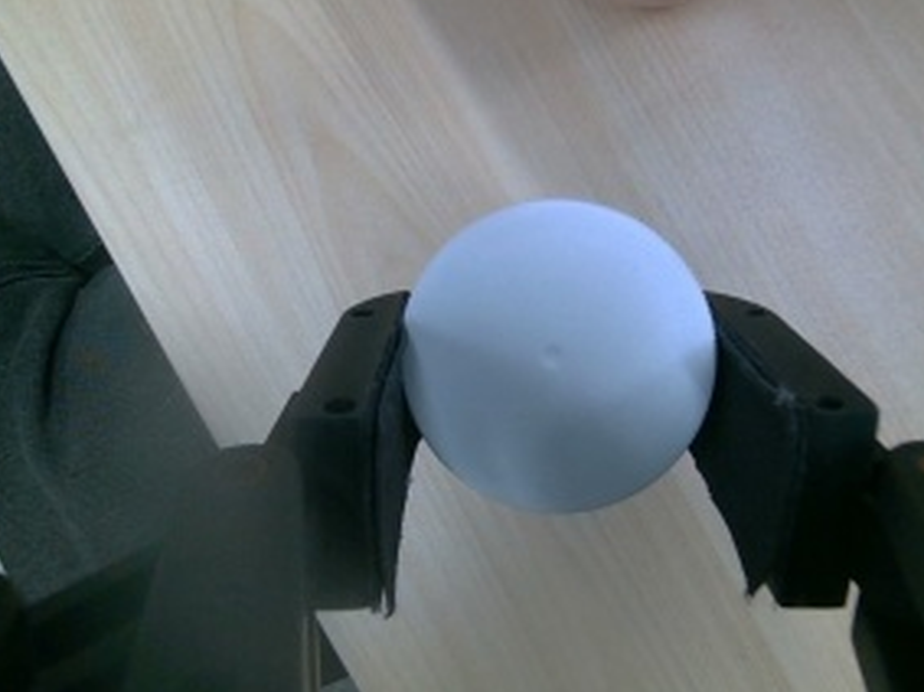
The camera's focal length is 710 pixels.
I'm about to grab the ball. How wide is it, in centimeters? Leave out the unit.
4.0
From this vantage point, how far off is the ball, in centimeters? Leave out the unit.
8.7
